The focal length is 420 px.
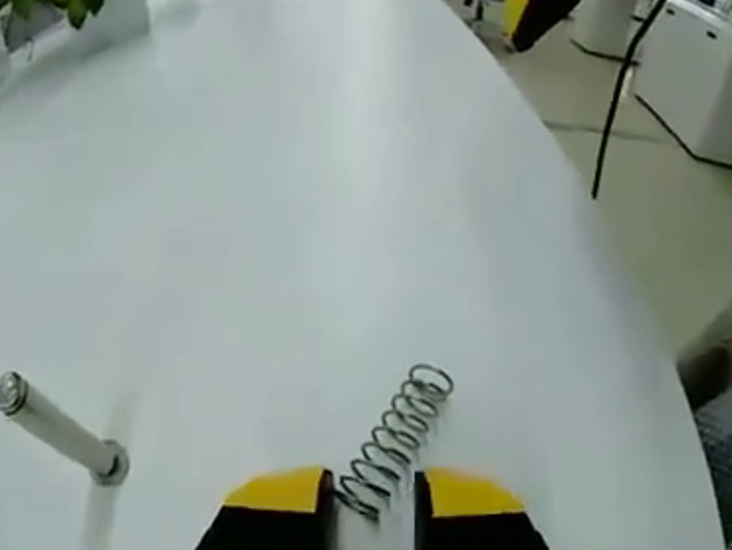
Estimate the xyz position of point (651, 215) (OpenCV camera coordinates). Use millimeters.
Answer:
(1194, -255, 1456)

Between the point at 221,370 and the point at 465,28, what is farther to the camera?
the point at 465,28

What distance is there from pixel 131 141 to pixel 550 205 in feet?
0.939

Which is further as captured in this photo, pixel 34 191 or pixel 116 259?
pixel 34 191

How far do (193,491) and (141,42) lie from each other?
0.603 m

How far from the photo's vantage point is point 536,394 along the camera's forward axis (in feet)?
0.457

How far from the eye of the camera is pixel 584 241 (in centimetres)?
19.2

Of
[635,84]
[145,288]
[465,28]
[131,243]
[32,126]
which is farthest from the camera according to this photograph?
[635,84]

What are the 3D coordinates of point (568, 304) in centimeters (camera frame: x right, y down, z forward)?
(8.7, 1.3, 16.6)

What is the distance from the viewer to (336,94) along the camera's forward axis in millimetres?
299

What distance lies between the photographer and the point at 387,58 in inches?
13.90

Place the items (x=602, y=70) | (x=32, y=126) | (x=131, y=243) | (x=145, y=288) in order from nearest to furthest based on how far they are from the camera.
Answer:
(x=145, y=288)
(x=131, y=243)
(x=32, y=126)
(x=602, y=70)

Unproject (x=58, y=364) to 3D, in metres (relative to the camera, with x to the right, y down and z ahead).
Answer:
(-0.136, 0.039, 0.146)

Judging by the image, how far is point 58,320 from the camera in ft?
0.530

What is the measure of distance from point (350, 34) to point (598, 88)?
2.680 metres

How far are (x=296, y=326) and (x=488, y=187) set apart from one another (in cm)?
13.0

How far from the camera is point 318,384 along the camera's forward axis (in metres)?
0.144

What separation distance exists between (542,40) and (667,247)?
2.533 meters

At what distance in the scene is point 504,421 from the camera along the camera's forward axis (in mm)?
133

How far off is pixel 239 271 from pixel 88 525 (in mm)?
124

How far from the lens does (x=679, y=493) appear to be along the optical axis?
0.106m

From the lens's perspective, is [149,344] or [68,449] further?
[149,344]

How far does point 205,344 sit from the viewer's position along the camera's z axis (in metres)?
0.155
